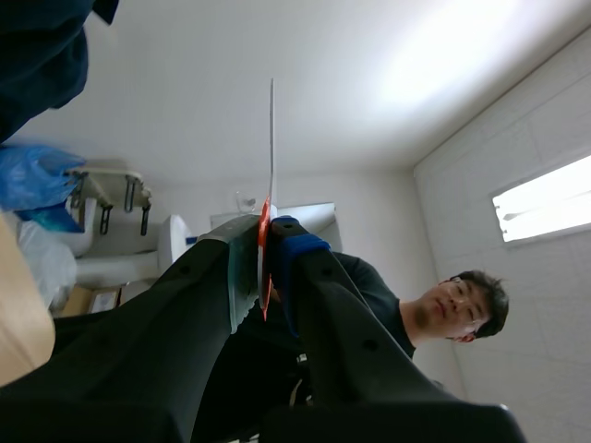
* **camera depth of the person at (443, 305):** 1.0 meters.
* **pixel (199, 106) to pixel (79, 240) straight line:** 1.2 meters.
